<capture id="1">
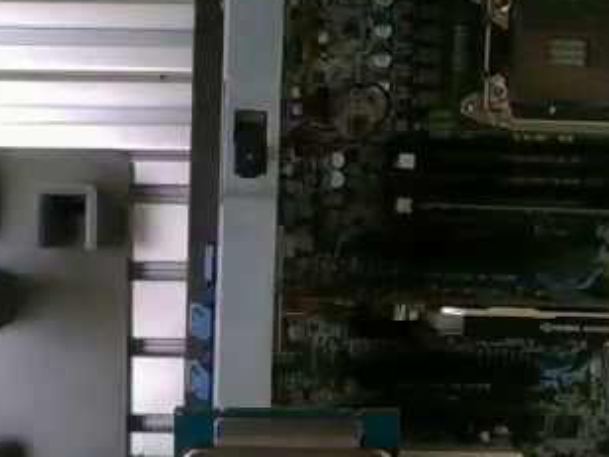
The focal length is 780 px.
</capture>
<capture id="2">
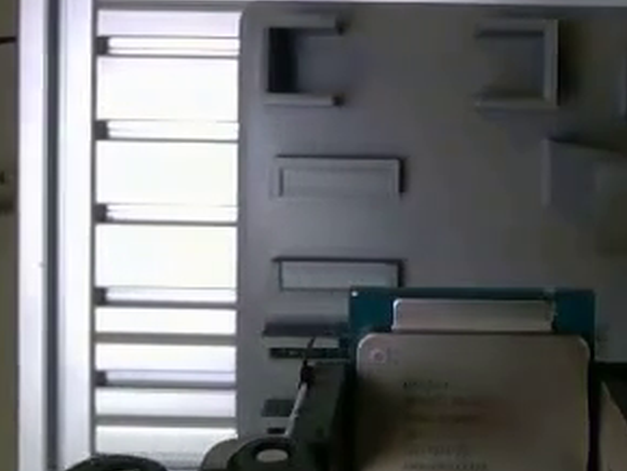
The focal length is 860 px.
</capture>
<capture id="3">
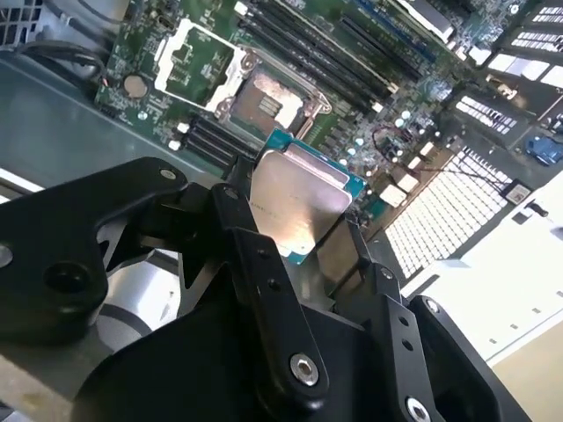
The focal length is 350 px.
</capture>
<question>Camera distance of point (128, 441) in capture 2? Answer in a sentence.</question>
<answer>The camera sees point (128, 441) in capture 2 at a depth of 17.1 inches.</answer>
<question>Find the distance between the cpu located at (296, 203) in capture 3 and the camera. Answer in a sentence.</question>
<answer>The cpu located at (296, 203) in capture 3 sits 5.6 inches from the camera.</answer>
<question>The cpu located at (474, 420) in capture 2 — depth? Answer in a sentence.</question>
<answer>The cpu located at (474, 420) in capture 2 sits 6.2 inches from the camera.</answer>
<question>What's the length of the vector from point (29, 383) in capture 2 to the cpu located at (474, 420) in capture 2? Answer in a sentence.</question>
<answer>distance from point (29, 383) in capture 2 to the cpu located at (474, 420) in capture 2 is roughly 12.6 inches</answer>
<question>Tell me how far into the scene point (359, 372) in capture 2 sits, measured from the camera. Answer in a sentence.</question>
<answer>Along the camera's viewing axis, point (359, 372) in capture 2 is 6.3 inches out.</answer>
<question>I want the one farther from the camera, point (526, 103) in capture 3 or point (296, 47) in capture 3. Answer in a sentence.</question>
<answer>Comparing how far point (526, 103) in capture 3 and point (296, 47) in capture 3 are from the camera, the farther is point (296, 47) in capture 3.</answer>
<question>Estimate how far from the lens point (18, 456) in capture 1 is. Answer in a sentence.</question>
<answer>The range from the camera to point (18, 456) in capture 1 is 15.0 inches.</answer>
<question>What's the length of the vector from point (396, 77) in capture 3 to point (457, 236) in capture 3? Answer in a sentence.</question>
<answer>The 3D distance between point (396, 77) in capture 3 and point (457, 236) in capture 3 comes to 6.0 inches.</answer>
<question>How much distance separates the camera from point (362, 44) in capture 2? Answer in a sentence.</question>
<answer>Along the camera's viewing axis, point (362, 44) in capture 2 is 15.3 inches out.</answer>
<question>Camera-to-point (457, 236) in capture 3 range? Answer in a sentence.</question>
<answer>Point (457, 236) in capture 3 lies at roughly 10.3 inches from the camera.</answer>
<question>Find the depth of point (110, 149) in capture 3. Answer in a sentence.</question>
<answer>The depth of point (110, 149) in capture 3 is 13.2 inches.</answer>
